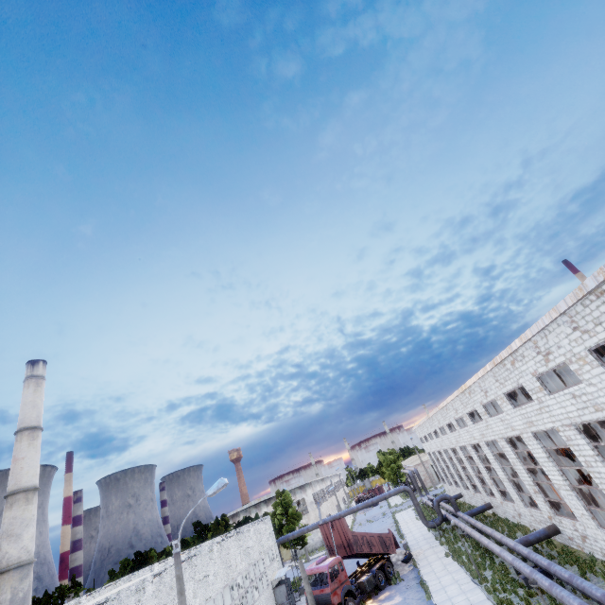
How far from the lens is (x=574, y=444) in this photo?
15.3 m

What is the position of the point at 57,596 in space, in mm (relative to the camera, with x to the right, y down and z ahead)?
(-29168, 35013, 35969)

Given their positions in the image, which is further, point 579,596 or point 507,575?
point 507,575

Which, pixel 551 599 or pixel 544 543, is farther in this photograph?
pixel 544 543

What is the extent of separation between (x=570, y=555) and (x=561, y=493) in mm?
3513

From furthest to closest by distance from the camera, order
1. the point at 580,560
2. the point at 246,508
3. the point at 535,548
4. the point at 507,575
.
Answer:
1. the point at 246,508
2. the point at 535,548
3. the point at 507,575
4. the point at 580,560

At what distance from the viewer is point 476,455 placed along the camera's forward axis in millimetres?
29953

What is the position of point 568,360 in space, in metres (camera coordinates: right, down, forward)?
(11.80, 2.58, 13.41)

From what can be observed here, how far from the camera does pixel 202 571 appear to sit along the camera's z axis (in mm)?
20812

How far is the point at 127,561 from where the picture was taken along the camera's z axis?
44.8 m

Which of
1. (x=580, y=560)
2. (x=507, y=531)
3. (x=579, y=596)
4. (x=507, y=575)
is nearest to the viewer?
(x=579, y=596)

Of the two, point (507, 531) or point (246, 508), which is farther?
point (246, 508)

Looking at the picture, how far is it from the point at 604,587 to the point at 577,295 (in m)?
15.4

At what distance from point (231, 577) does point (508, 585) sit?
1932cm

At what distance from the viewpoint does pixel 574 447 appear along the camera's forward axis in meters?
15.4

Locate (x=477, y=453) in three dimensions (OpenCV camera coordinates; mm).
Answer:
(17363, 14930, 29953)

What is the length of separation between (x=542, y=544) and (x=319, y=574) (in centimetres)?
1654

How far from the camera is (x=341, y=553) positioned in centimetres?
2611

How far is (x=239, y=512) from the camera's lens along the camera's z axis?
56469 millimetres

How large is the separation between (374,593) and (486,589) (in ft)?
33.9

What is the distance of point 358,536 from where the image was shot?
26.4m

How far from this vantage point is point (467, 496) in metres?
39.7

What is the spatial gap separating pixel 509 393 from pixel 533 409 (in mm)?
3132
